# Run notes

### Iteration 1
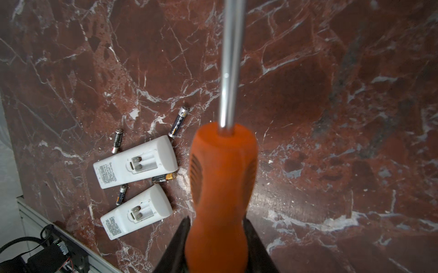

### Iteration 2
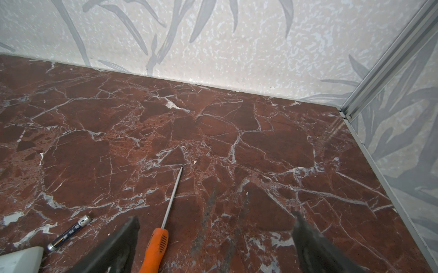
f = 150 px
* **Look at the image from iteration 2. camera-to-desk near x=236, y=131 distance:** 33.5 centimetres
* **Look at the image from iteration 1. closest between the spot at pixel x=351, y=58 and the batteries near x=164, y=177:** The spot at pixel x=351, y=58
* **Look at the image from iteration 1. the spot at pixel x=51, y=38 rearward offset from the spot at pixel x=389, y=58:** 17.6 centimetres
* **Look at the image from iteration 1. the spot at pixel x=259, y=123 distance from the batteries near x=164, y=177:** 15.2 centimetres
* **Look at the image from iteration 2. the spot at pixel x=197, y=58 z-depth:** 43.3 centimetres
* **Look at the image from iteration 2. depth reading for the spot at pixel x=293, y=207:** 24.2 centimetres
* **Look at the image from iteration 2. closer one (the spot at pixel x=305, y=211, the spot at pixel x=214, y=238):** The spot at pixel x=214, y=238
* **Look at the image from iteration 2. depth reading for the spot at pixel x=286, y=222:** 22.7 centimetres
